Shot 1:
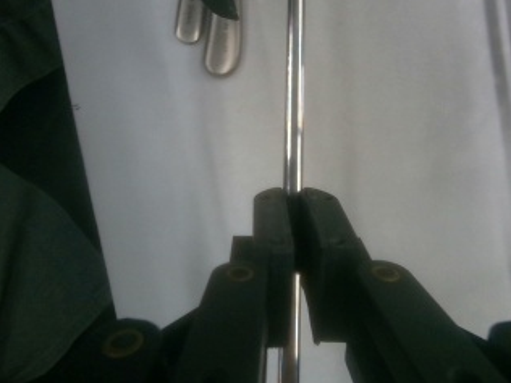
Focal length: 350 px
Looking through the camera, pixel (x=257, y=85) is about 180 millimetres away.
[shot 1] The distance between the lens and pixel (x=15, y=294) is 229 millimetres.
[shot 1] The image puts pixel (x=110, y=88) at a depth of 173 millimetres.
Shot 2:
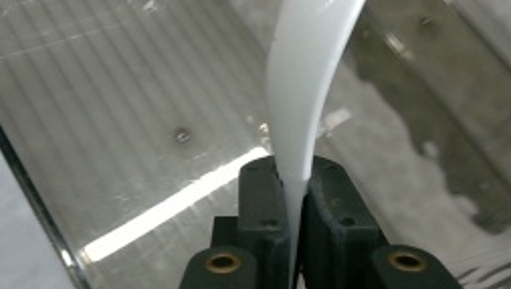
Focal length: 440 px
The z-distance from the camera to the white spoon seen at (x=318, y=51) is 88 millimetres.
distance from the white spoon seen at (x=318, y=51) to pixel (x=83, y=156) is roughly 150 millimetres
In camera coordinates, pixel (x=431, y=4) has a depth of 253 millimetres.
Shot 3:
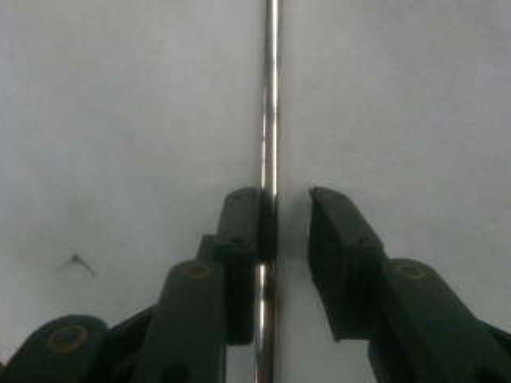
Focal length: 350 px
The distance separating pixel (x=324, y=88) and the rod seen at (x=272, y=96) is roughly 16 millimetres.
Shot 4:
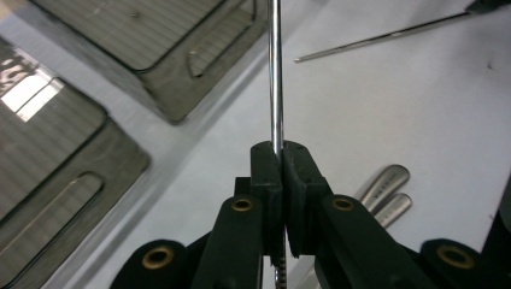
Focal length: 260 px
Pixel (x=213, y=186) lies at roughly 211 millimetres from the camera.
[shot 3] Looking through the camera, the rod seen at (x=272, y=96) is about 106 millimetres away.
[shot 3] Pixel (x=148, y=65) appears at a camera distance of 106 millimetres.
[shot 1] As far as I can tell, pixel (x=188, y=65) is 176 millimetres from the camera.
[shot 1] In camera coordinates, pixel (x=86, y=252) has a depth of 230 millimetres.
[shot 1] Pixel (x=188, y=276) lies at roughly 179 millimetres from the camera.
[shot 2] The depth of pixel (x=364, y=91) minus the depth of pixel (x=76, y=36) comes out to 42 millimetres.
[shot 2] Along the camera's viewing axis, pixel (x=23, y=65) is 215 millimetres out.
